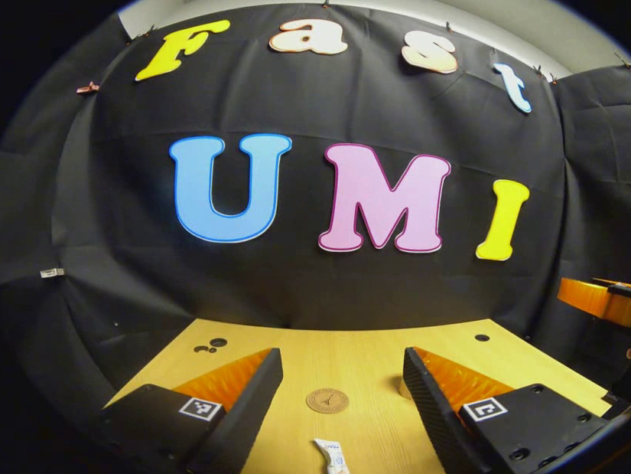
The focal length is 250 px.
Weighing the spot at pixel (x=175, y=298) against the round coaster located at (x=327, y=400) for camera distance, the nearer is the round coaster located at (x=327, y=400).
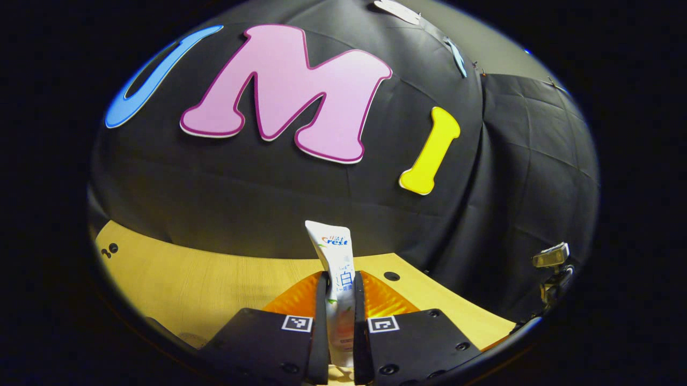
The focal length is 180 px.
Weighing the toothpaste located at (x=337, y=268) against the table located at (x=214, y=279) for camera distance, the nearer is the toothpaste.
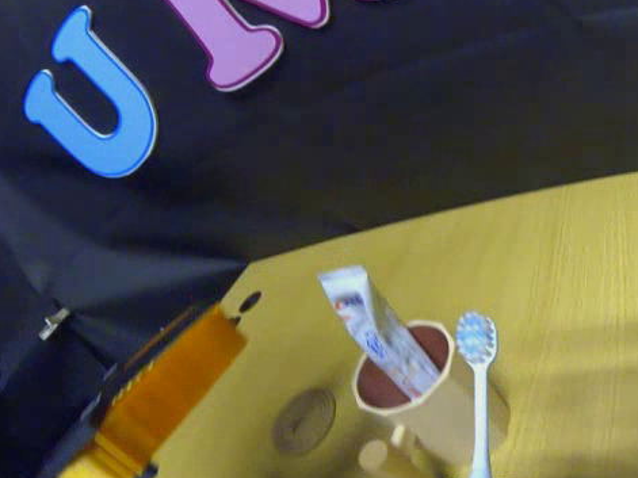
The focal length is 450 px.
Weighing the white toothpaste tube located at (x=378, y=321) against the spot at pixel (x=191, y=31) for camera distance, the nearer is the white toothpaste tube located at (x=378, y=321).
